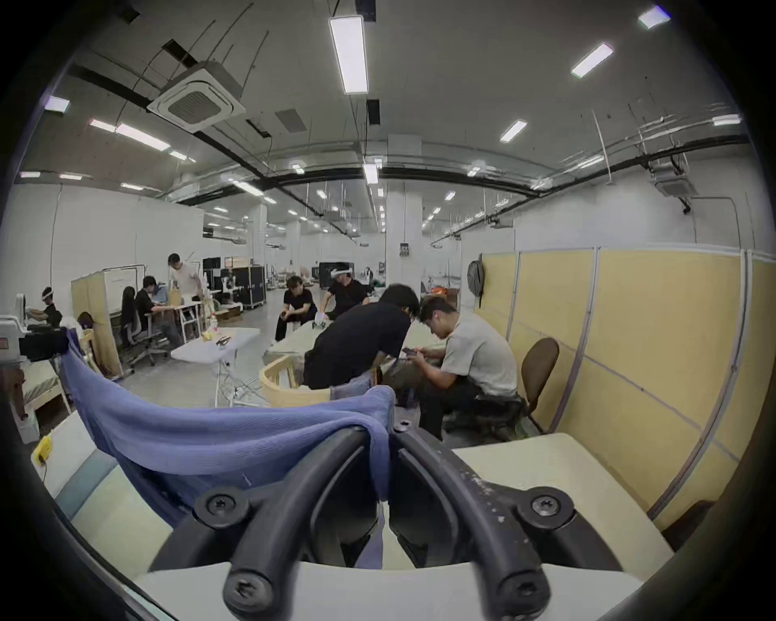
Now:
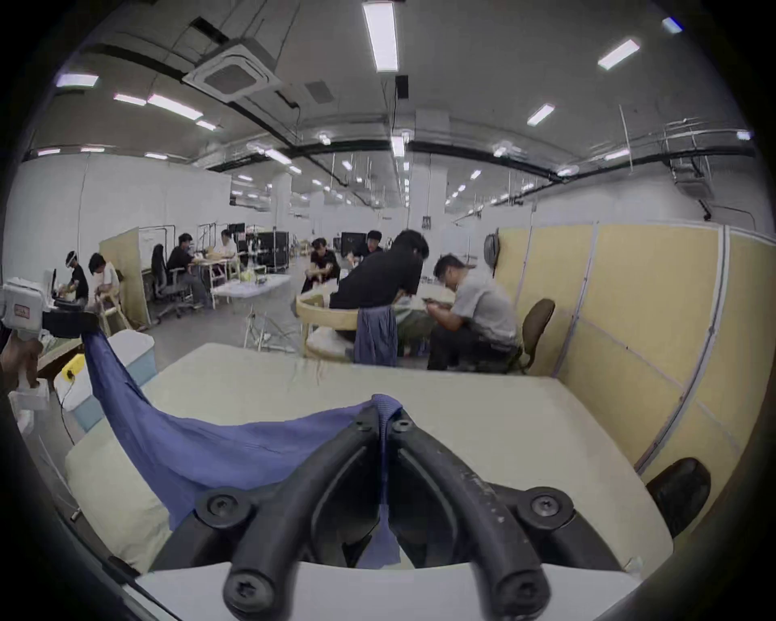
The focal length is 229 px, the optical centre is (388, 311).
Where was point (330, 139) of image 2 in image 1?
[304, 168]
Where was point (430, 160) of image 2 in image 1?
[404, 186]
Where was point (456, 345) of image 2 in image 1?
[449, 402]
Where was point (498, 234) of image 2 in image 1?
[482, 260]
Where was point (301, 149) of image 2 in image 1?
[274, 180]
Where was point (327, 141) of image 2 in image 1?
[301, 170]
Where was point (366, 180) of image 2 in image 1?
[341, 208]
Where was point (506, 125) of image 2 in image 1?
[479, 145]
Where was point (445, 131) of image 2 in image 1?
[418, 155]
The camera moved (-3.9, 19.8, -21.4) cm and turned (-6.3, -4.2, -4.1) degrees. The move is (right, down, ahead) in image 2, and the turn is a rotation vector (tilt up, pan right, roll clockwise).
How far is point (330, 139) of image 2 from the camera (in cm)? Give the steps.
Same point in image 1: (304, 168)
Lens distortion: too large to triangulate
Depth by eye ≈ 532.6 cm
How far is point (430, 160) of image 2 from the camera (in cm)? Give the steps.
Same point in image 1: (404, 186)
Lens distortion: too large to triangulate
Depth by eye ≈ 556.2 cm
